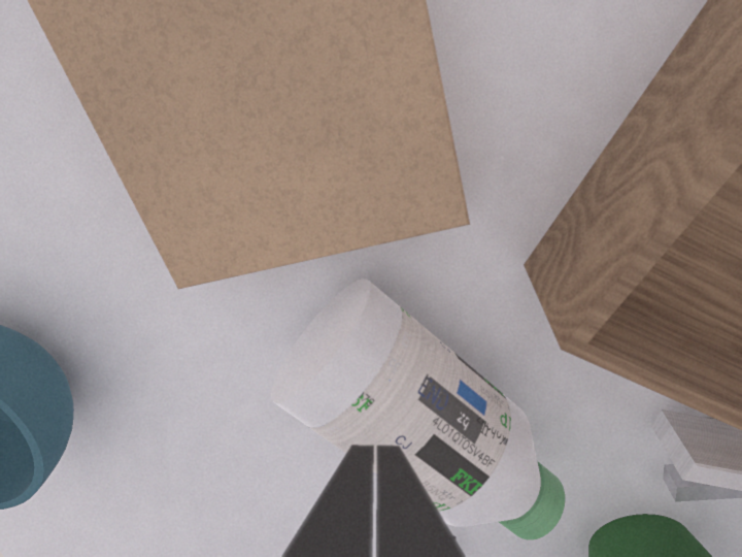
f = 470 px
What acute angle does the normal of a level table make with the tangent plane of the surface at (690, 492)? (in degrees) 89
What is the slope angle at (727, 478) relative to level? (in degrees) 0
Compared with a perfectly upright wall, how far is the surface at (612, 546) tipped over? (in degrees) 14
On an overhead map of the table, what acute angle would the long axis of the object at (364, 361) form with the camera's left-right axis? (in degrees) 42
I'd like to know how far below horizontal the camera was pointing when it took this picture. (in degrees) 62
